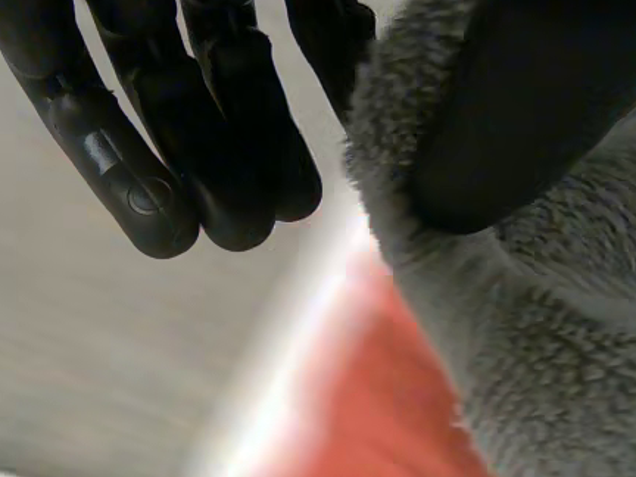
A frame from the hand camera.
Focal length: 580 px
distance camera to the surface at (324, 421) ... 14.2 inches.
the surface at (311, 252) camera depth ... 23.6 inches.
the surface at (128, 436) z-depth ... 22.2 inches.
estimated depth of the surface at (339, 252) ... 23.2 inches.
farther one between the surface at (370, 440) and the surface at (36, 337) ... The surface at (36, 337).
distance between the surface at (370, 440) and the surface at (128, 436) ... 13.0 inches.
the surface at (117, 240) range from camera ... 20.6 inches.
